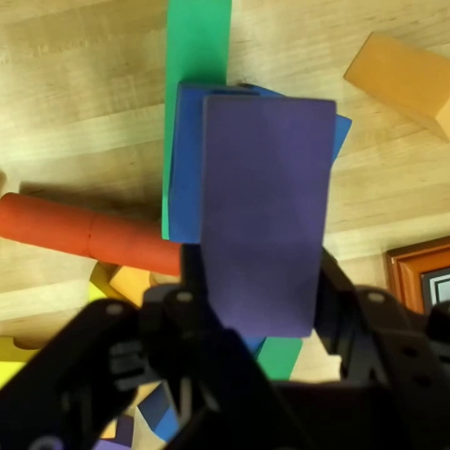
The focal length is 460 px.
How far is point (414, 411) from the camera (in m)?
0.077
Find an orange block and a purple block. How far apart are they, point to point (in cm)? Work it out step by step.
Orange block: pixel (416, 80), depth ≈ 31.2 cm
Purple block: pixel (269, 135), depth ≈ 13.2 cm
Offset in the image plane ≈ 15.7 cm
Depth offset = 31.2 - 13.2 = 18.0 cm
Straight-line distance = sqrt(offset in the image plane^2 + depth offset^2) = sqrt(15.7^2 + 18.0^2) = 23.9 cm
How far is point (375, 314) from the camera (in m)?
0.118
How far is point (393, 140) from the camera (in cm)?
36.0
